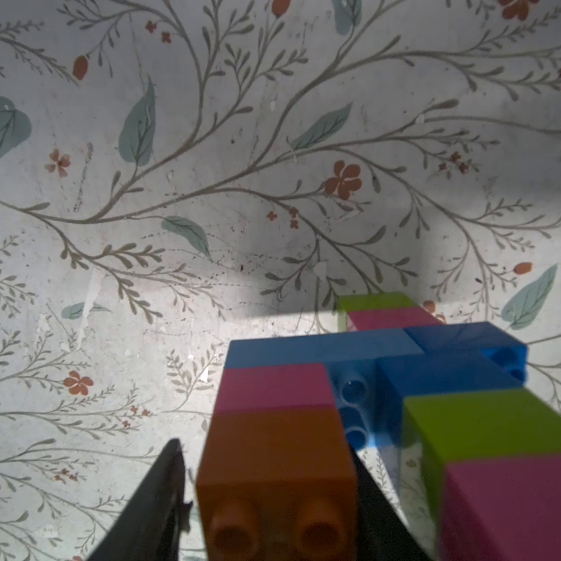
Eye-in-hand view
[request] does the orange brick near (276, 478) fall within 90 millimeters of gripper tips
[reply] yes
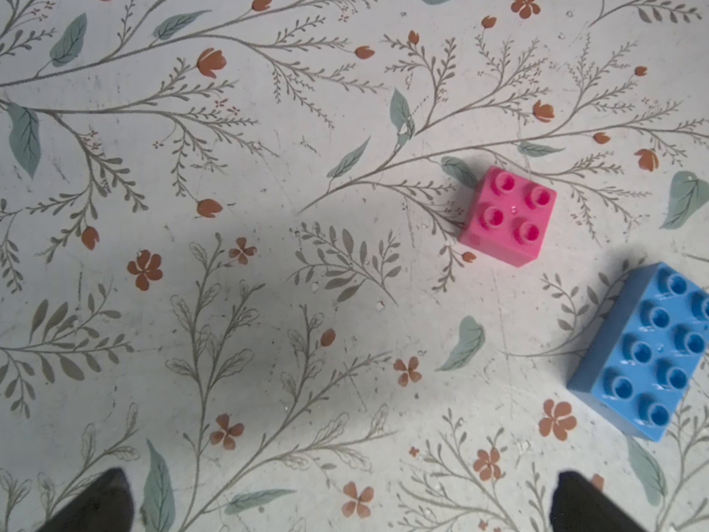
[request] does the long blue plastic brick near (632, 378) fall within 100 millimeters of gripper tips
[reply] no
